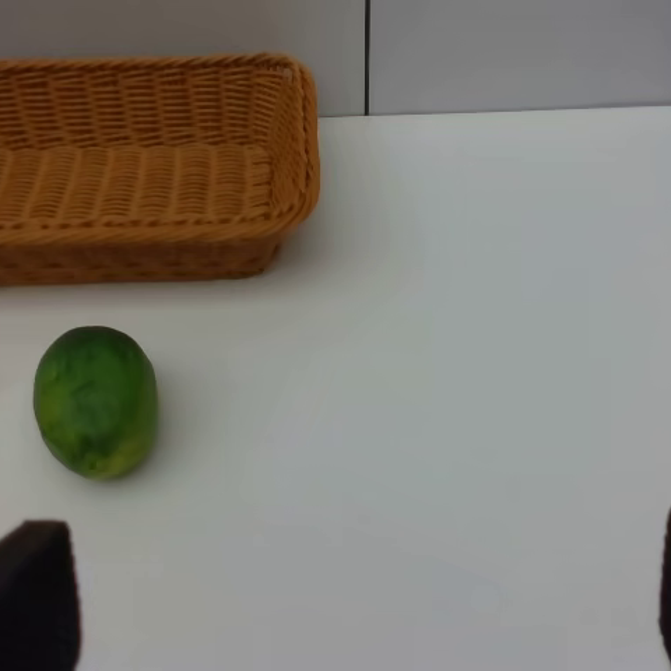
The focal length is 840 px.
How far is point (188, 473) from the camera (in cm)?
44.9
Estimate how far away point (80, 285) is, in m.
0.552
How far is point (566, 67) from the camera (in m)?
0.663
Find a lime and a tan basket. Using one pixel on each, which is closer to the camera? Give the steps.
Lime: at (97, 403), depth ≈ 41.3 cm
Tan basket: at (91, 259), depth ≈ 51.6 cm
Comparison: 41.3 < 51.6
Answer: lime
